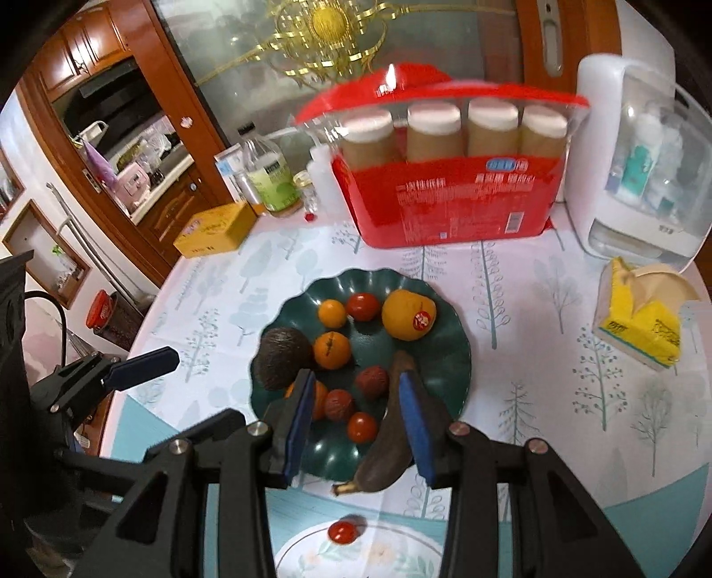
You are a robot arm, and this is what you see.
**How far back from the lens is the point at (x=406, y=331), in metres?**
0.267 m

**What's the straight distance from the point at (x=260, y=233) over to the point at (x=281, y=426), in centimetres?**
48.0 cm

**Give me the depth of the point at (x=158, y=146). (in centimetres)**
104.2 cm

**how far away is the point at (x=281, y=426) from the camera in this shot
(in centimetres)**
8.0 cm

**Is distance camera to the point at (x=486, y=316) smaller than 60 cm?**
Yes

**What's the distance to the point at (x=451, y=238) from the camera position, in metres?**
0.347 m

